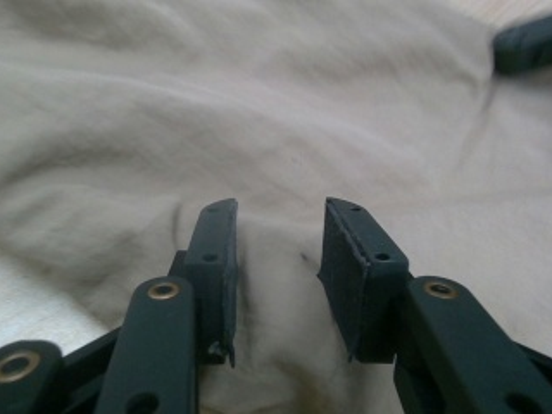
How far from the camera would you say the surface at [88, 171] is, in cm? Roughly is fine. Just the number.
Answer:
11
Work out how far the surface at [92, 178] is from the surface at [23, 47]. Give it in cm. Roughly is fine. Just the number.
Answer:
7
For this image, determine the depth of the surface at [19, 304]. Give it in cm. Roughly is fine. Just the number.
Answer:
8
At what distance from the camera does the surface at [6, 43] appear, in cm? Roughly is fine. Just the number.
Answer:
13
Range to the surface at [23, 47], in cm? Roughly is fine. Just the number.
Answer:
13
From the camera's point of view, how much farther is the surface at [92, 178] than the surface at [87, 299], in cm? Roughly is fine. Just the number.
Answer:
2
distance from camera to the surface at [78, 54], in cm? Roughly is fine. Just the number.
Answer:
15
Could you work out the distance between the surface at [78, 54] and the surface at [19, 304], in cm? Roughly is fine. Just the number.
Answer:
11
